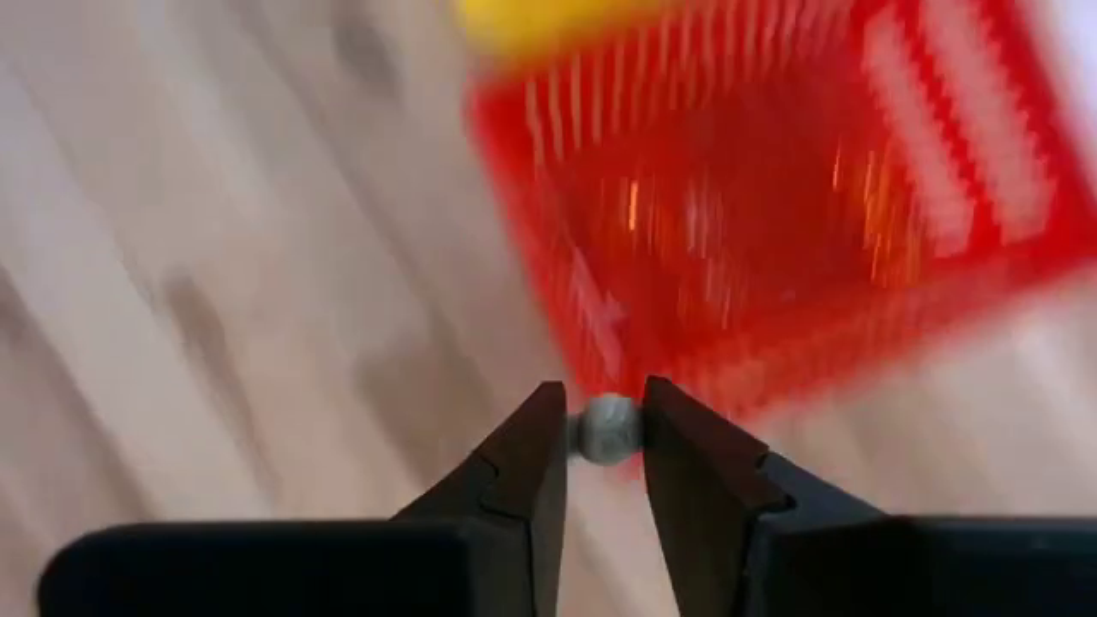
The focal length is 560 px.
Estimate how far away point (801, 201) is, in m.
0.199
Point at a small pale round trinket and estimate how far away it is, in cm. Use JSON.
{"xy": [604, 427], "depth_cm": 10.2}
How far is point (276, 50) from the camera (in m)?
0.204
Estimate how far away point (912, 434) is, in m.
0.206
